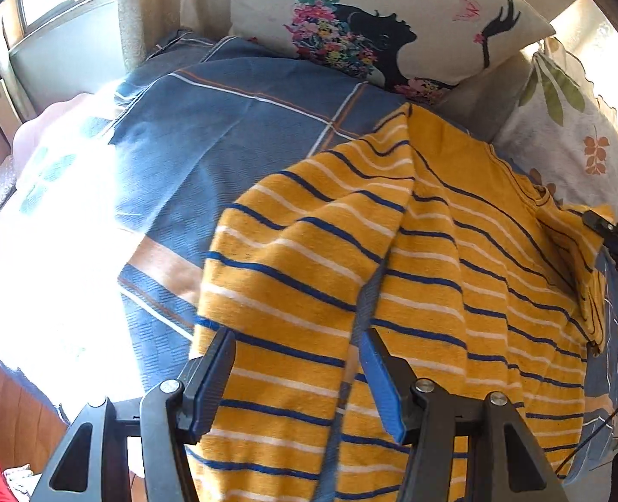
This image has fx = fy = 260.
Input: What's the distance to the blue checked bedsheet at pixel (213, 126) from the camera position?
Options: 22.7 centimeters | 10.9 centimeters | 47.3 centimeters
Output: 22.7 centimeters
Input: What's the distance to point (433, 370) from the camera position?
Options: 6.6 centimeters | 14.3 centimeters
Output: 14.3 centimeters
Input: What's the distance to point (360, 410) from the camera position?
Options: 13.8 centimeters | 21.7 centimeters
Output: 13.8 centimeters
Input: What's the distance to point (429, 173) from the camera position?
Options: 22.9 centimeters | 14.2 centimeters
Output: 22.9 centimeters
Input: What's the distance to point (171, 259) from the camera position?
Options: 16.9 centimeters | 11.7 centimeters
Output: 16.9 centimeters
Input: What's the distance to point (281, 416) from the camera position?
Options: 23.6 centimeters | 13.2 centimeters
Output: 13.2 centimeters
